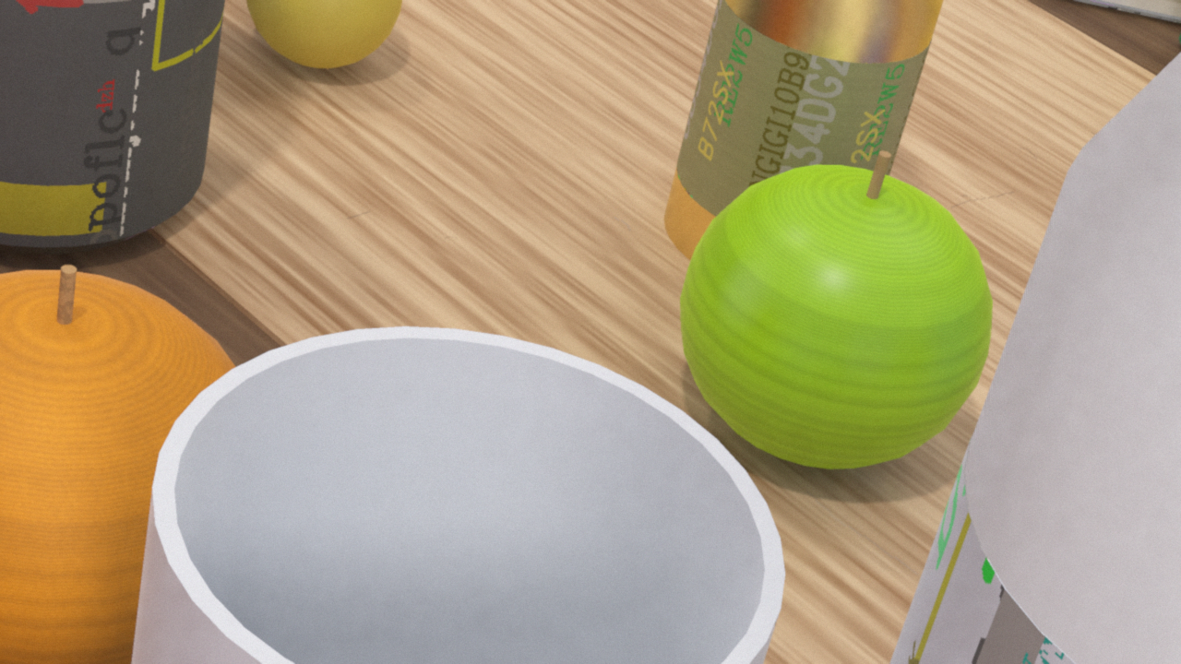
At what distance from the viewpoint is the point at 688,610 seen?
14.85 inches

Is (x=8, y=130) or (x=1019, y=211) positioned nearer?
(x=8, y=130)

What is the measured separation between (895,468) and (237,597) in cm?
18.3

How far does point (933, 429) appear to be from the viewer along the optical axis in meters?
0.497

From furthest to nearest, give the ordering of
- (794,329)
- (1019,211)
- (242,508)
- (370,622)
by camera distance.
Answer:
(1019,211), (794,329), (370,622), (242,508)

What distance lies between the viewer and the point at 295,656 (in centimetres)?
40.7

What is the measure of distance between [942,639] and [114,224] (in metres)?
0.299

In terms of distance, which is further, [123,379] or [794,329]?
[794,329]

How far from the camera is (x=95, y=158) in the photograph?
50.8 cm

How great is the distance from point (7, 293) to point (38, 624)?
2.22 inches

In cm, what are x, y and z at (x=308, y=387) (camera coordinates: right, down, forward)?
(-4.4, 0.9, 37.1)

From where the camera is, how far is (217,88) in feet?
1.962

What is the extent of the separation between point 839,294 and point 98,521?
16.6 centimetres

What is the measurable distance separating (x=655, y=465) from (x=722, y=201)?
7.63 inches

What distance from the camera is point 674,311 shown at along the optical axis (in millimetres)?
556

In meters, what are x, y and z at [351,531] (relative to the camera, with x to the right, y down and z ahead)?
(-0.039, 0.033, 0.395)

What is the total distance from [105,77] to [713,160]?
0.144 metres

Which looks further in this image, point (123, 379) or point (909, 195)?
point (909, 195)

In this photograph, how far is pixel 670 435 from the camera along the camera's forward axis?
1.220ft

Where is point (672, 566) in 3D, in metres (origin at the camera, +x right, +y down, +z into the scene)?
(0.013, 0.037, 0.379)

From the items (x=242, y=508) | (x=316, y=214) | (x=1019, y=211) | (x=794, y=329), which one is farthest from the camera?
(x=1019, y=211)

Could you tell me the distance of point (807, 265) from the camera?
0.480m

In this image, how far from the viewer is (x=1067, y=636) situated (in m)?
0.244
